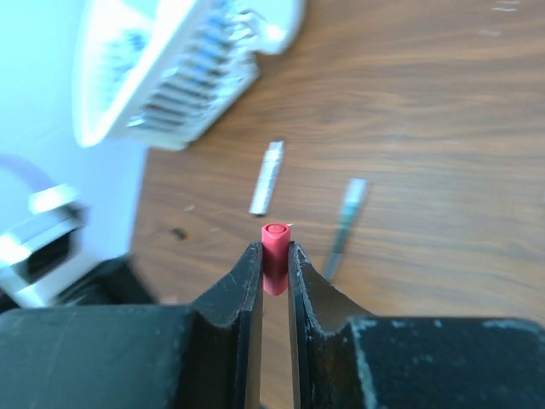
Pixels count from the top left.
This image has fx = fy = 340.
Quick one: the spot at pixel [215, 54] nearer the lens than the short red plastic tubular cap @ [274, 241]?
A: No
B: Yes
A
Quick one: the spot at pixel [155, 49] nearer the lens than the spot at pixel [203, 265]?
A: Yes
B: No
A
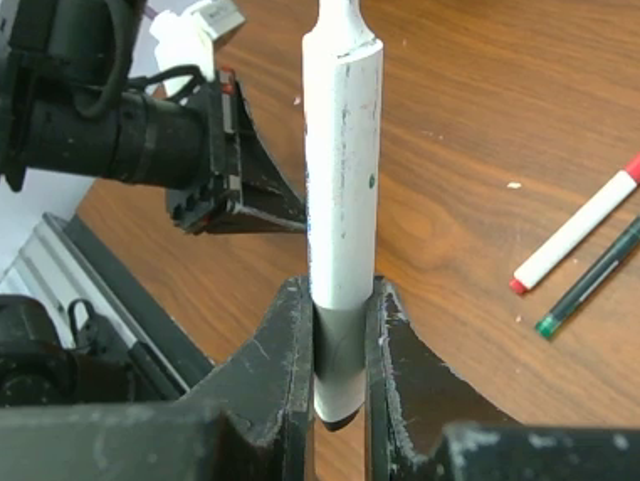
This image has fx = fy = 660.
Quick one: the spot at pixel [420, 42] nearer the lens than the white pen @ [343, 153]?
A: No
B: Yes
A
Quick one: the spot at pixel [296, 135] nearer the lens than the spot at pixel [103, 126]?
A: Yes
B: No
B
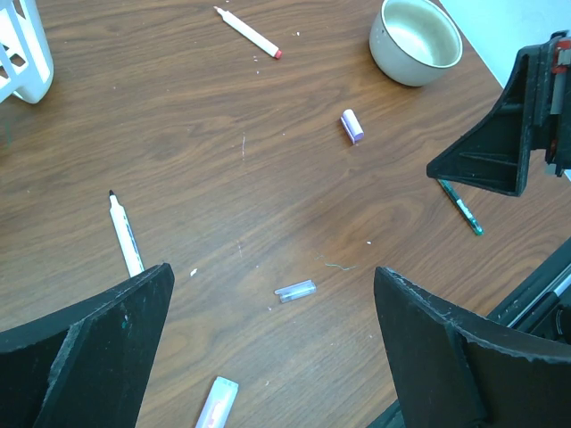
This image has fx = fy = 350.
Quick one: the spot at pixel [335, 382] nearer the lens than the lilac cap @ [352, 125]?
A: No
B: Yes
B
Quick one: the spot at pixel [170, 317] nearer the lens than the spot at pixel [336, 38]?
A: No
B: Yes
B
